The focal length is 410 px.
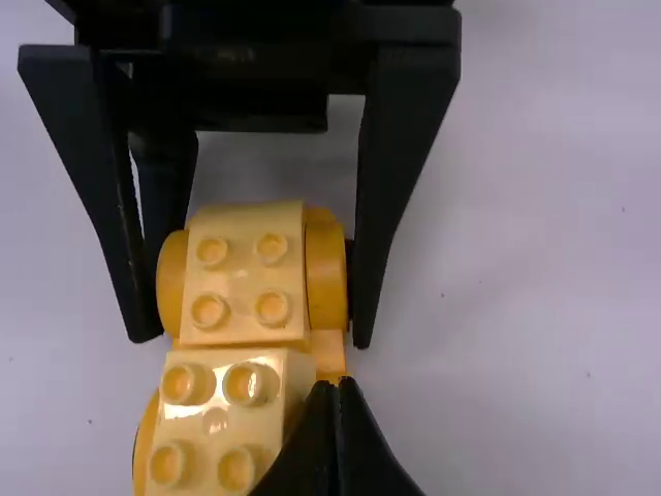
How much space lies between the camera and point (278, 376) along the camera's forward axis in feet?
0.300

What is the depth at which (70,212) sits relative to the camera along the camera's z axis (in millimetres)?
163

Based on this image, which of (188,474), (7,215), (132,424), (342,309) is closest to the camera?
(188,474)

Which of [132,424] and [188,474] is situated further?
[132,424]

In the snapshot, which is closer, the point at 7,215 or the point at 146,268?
the point at 146,268

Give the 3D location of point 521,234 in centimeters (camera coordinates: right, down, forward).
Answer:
(7.1, -0.7, 15.2)

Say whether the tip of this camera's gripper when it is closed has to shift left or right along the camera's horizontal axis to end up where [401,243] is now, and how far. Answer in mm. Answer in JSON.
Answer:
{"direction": "right", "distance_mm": 25}

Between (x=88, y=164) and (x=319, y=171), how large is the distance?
8.8cm

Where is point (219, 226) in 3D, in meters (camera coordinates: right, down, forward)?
(-0.031, -0.007, 0.110)

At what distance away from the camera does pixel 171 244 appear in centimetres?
11.2

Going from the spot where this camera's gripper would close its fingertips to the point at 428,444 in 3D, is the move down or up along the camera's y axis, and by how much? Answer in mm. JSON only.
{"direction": "down", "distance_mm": 25}

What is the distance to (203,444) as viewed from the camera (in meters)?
0.087

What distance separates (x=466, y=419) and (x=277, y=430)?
7.1 cm

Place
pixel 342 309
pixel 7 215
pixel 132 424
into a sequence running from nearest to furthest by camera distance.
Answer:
pixel 342 309 → pixel 132 424 → pixel 7 215

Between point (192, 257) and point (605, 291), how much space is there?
139 millimetres

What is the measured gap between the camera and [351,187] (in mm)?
162

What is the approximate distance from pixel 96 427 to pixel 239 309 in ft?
0.246

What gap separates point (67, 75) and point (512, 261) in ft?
0.473

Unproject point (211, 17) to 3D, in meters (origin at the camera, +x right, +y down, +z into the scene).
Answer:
(-0.026, -0.051, 0.086)

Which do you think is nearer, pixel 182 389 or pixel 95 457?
pixel 182 389

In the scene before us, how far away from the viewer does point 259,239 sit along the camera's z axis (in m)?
0.108

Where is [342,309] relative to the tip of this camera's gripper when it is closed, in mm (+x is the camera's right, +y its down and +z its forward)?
(2, -19, 16)

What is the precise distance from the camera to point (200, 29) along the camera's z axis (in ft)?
0.286

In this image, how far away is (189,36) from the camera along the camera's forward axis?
0.088 meters

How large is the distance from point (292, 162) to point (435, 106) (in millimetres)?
88

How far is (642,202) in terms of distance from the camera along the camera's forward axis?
0.155 meters

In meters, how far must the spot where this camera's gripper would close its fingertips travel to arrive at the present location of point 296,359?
0.013
